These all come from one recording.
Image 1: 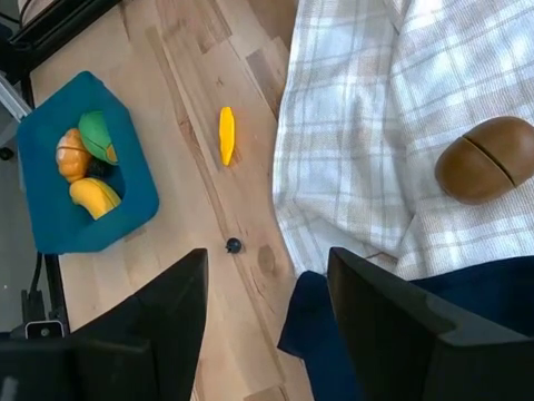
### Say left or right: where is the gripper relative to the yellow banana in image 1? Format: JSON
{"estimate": "right"}

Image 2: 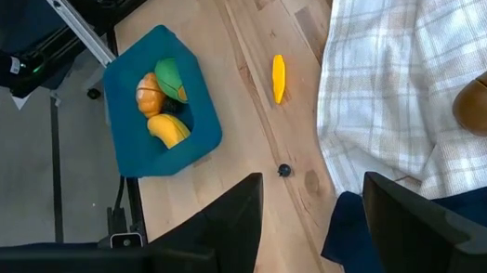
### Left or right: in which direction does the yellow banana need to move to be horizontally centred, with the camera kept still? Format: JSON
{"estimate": "right"}

